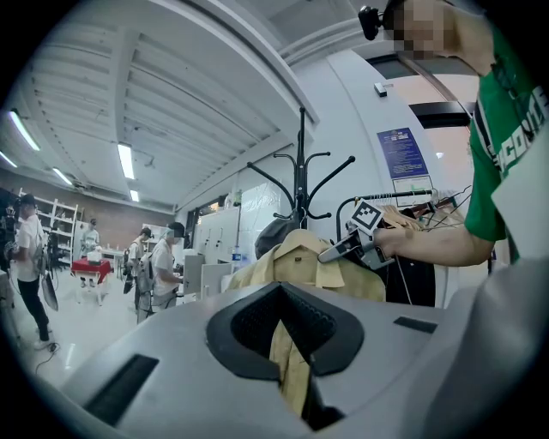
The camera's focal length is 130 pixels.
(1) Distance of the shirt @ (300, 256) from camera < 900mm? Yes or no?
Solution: Yes.
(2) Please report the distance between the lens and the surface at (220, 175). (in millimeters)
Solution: 2372mm.
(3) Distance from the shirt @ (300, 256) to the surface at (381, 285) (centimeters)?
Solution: 23.1cm.
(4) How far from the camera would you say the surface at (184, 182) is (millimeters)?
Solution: 2862mm.
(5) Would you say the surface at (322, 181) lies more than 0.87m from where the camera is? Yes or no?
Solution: No.
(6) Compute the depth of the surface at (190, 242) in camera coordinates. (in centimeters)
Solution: 380.1cm.
